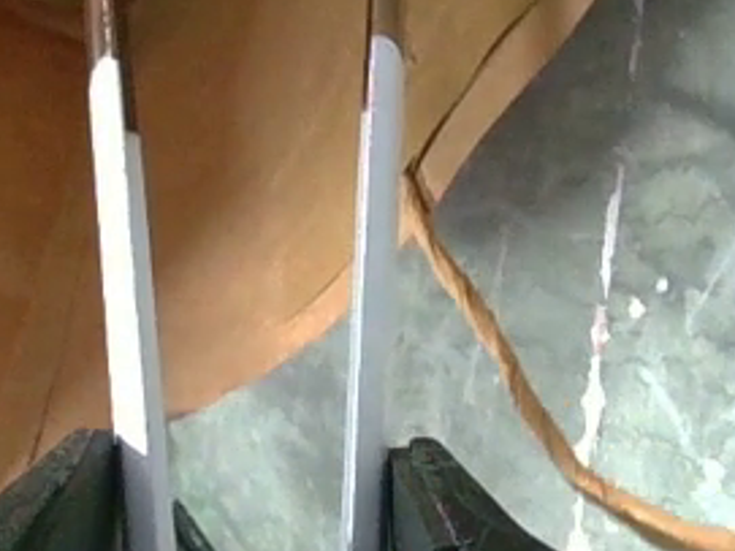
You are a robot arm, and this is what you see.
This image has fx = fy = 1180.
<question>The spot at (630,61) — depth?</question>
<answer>20.7 cm.</answer>
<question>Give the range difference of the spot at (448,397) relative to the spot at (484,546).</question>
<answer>18.0 cm.</answer>
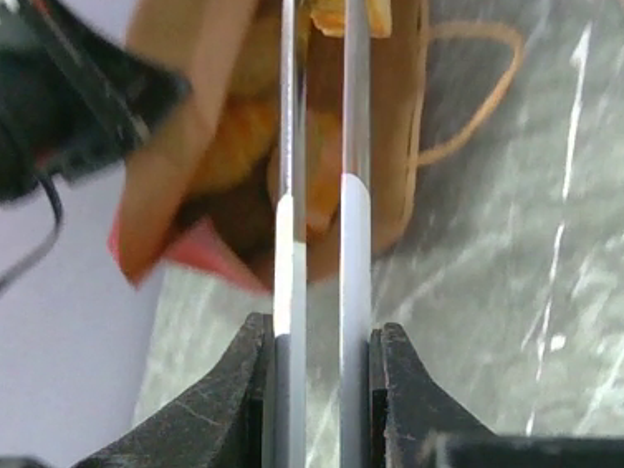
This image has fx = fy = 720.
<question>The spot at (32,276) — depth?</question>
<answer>73.3 cm.</answer>
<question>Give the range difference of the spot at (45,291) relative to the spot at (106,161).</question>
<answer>36.7 cm.</answer>
